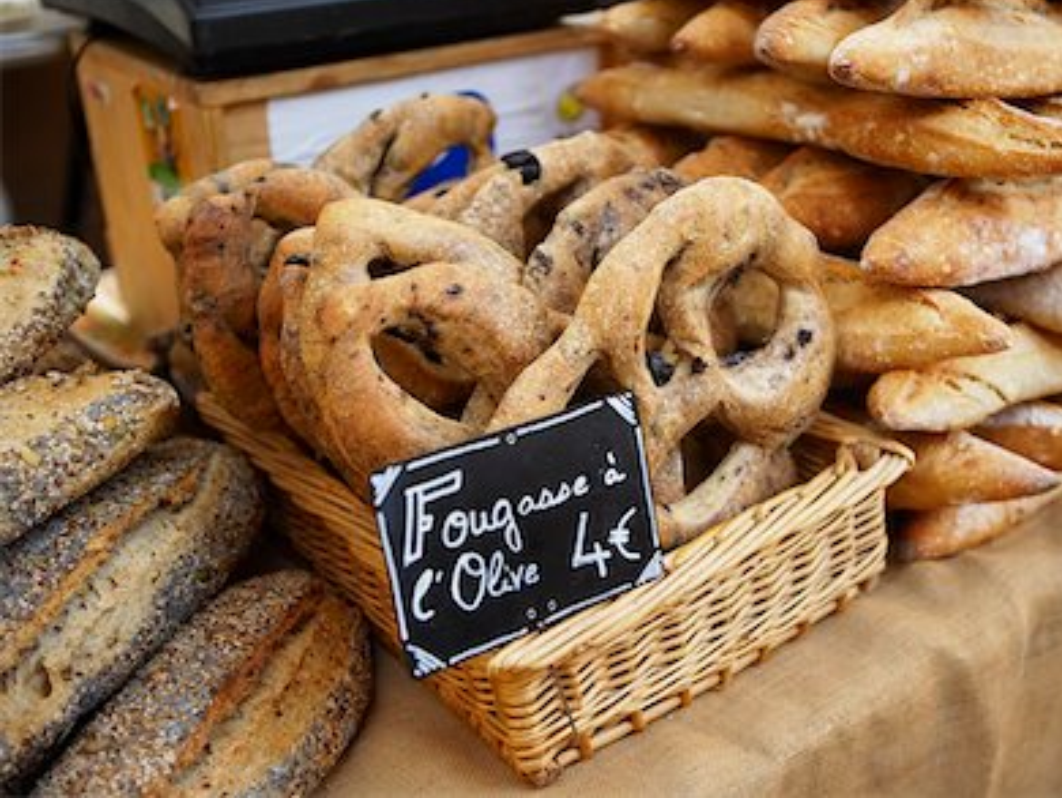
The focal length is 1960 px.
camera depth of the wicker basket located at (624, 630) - 3.8 feet.
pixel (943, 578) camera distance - 4.5 feet.
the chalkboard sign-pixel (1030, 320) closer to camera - The chalkboard sign.
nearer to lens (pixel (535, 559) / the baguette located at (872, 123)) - Pixel (535, 559).
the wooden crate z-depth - 5.3 feet.
